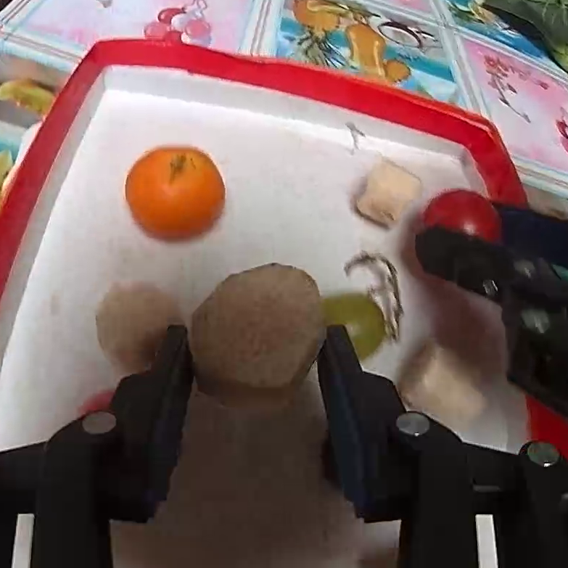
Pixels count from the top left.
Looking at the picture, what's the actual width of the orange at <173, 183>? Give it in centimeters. ~3.4 centimeters
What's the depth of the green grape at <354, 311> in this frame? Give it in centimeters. ~13.5 centimeters
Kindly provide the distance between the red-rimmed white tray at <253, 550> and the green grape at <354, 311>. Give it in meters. ~0.082 meters
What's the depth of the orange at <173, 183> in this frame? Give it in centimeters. ~14.3 centimeters
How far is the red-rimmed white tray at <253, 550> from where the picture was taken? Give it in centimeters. ~10.9 centimeters
